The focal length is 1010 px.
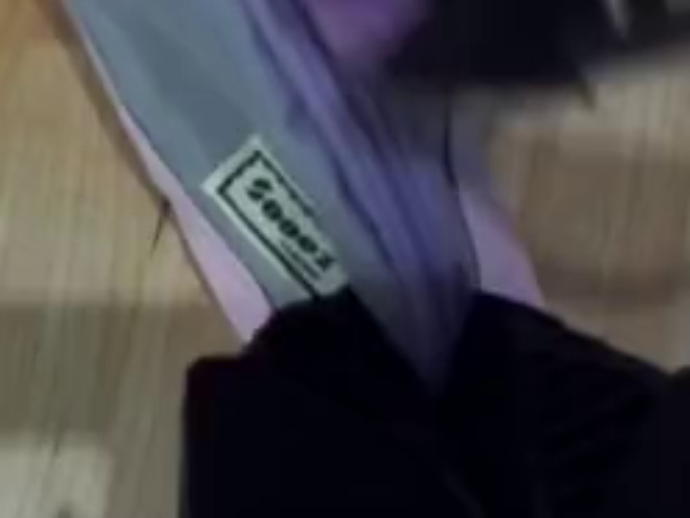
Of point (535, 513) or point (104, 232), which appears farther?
point (104, 232)

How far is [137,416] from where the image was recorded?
0.245 m

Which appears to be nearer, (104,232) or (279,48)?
(279,48)

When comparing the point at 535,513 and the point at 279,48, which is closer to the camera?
the point at 535,513

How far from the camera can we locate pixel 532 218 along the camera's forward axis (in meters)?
0.280

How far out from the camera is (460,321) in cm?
18.1

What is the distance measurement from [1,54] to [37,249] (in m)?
0.053

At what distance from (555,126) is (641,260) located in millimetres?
42

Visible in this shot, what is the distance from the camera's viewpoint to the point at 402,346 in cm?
17.5

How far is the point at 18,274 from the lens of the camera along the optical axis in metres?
0.244

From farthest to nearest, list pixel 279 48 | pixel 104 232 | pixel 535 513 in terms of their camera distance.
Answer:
pixel 104 232 → pixel 279 48 → pixel 535 513

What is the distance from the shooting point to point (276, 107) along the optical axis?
172mm

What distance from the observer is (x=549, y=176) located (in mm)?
284

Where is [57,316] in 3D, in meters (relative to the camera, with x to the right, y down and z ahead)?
(-0.071, 0.014, 0.245)

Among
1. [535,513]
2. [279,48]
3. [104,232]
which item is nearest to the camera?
[535,513]

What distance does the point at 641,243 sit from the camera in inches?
11.26

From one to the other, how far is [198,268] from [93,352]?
34 millimetres

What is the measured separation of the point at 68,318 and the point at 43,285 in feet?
0.035

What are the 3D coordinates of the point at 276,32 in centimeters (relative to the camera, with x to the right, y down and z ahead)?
(-1.1, -3.8, 16.8)

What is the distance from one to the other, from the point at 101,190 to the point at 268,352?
0.351 ft

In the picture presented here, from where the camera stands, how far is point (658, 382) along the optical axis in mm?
169

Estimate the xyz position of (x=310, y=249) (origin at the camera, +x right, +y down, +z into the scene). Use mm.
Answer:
(-6, -2, 177)

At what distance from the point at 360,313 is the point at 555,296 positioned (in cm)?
11.4
